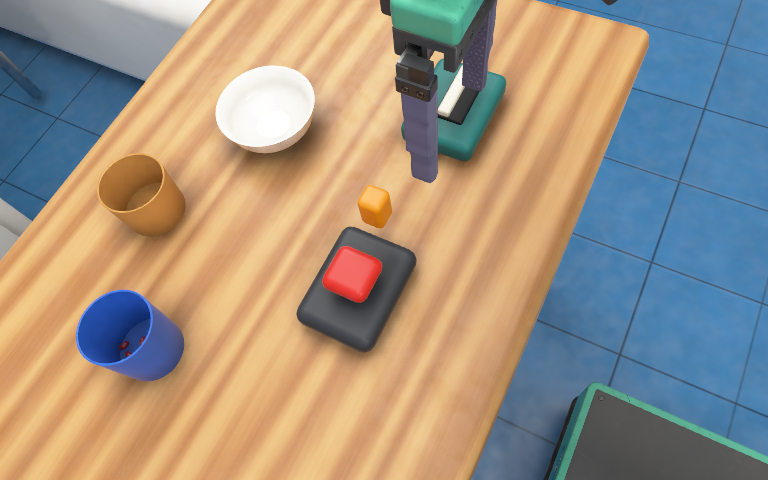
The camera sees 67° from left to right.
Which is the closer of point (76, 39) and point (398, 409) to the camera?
point (398, 409)

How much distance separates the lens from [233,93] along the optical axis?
0.719 metres

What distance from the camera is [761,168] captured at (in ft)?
4.924

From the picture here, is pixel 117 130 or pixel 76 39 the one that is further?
pixel 76 39

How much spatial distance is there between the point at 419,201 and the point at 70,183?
437 millimetres

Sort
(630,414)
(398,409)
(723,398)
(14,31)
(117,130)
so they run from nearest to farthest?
1. (398,409)
2. (117,130)
3. (630,414)
4. (723,398)
5. (14,31)

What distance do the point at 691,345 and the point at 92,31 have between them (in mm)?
1772

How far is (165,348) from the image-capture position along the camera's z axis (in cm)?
57.6

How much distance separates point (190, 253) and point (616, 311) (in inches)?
41.64

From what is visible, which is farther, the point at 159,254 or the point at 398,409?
the point at 159,254

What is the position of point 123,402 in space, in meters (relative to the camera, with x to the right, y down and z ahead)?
(-0.267, 0.167, 0.600)

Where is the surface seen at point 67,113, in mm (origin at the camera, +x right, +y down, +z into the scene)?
(-988, -395, 1825)

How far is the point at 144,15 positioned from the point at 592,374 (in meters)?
1.376

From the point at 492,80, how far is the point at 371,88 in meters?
0.154

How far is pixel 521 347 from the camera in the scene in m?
0.592

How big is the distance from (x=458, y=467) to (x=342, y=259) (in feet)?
0.735

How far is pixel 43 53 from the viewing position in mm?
1953

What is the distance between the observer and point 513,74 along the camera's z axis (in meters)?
0.733

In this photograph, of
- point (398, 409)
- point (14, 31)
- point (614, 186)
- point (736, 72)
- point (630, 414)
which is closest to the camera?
point (398, 409)

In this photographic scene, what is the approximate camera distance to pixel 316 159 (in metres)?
0.707

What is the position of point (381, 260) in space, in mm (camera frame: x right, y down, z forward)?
(-3, 21, 609)

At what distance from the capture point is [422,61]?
0.318 m

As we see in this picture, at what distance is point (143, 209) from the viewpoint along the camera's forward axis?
62.8cm
